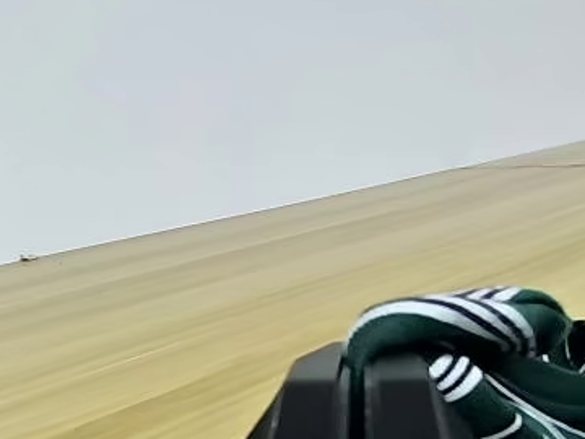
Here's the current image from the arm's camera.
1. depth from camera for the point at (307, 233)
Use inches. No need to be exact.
25 inches
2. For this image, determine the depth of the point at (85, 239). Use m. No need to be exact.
0.72 meters
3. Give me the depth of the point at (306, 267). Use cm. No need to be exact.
50 centimeters
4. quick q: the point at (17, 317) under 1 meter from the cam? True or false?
true
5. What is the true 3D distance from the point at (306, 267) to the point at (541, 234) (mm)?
252 millimeters
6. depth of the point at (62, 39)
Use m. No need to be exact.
0.68 meters
